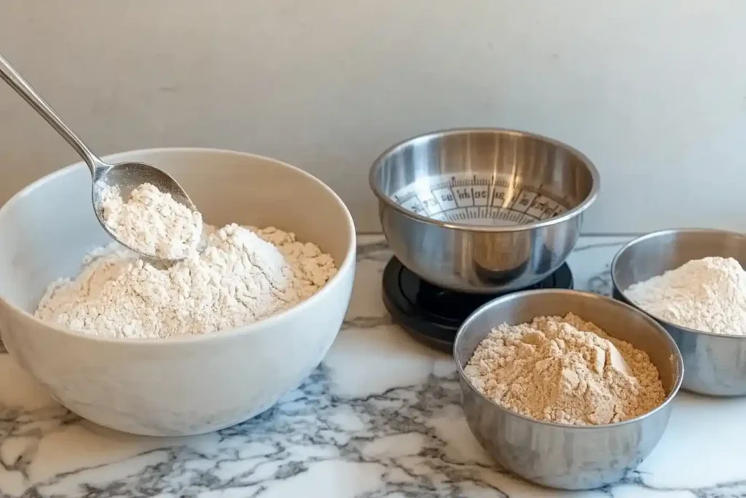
- camera depth of the spoon bowl at (125, 188): 30 in
- the white flour in bowl at (188, 287) camera depth: 29 in
- larger camera distance the small stainless steel bowl at (556, 439) or point (478, 111): point (478, 111)
- depth to the scale platform at (441, 303): 32 in
